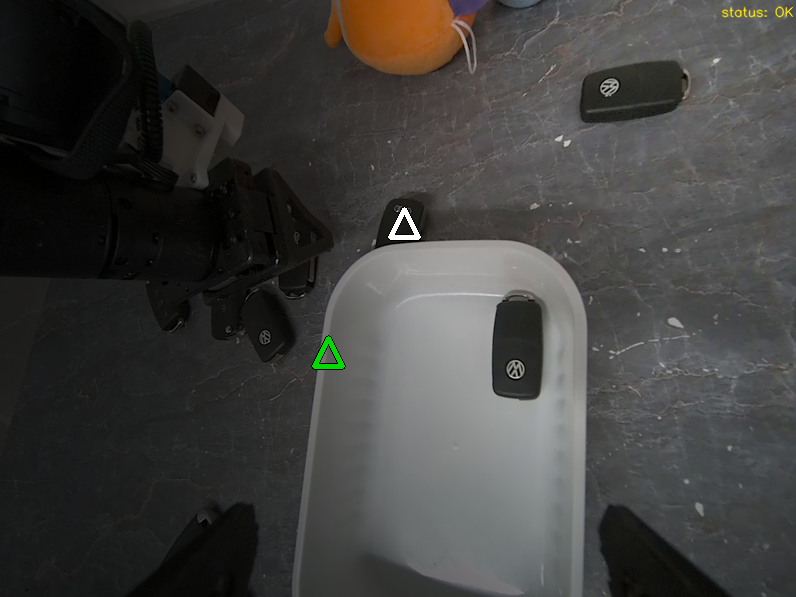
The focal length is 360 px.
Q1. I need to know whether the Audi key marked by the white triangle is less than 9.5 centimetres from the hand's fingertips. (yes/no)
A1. No

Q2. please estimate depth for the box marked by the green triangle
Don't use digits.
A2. Twenty-four centimetres

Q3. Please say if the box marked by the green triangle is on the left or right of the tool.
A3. Left

